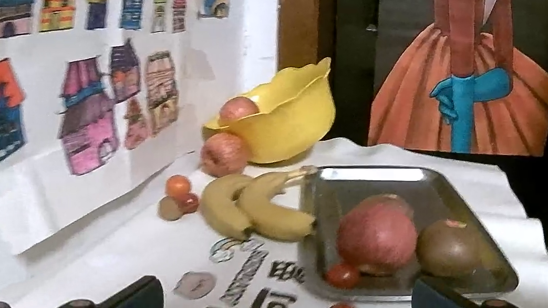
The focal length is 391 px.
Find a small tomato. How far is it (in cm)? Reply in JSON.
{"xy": [341, 276], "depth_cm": 32.1}
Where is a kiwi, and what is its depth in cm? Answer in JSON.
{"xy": [452, 247], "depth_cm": 32.1}
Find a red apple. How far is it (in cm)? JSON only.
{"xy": [377, 243], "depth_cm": 31.6}
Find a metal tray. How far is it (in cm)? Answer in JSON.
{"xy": [448, 192], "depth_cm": 49.8}
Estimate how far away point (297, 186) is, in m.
0.539
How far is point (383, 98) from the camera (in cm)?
96.8
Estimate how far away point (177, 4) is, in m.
0.475
